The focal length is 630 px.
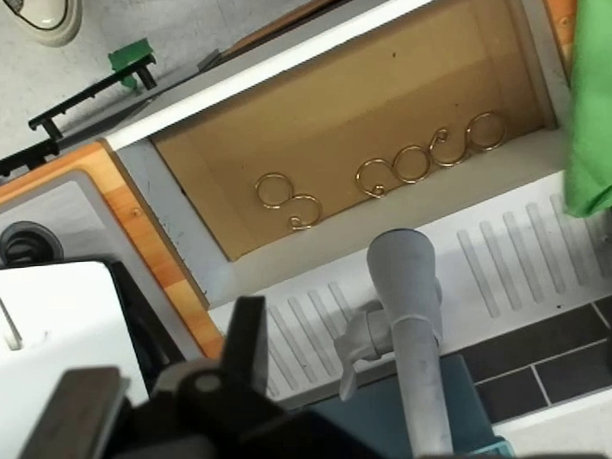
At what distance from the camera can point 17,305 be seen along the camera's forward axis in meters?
0.506

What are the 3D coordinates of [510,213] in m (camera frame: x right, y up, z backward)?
(0.161, 0.013, -0.492)

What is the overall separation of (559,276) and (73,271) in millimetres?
386

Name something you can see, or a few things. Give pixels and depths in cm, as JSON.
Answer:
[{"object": "sink", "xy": [321, 47], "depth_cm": 46.3}]

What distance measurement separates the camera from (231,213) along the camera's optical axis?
2.028 feet

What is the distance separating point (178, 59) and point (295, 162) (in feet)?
1.674

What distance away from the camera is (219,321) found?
563 mm

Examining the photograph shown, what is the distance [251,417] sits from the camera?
9.7 centimetres

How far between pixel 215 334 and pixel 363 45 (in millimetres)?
283

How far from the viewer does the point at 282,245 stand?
617 mm

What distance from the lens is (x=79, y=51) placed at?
1.043m

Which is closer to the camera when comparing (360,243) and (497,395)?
(497,395)

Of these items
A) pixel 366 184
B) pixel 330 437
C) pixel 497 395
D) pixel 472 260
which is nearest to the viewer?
pixel 330 437

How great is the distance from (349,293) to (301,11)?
1.535 ft

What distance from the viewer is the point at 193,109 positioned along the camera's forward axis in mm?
489

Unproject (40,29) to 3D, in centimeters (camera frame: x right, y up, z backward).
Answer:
(-31.5, 23.8, -77.8)

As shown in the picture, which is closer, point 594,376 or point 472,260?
point 594,376

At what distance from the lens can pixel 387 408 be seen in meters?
0.466
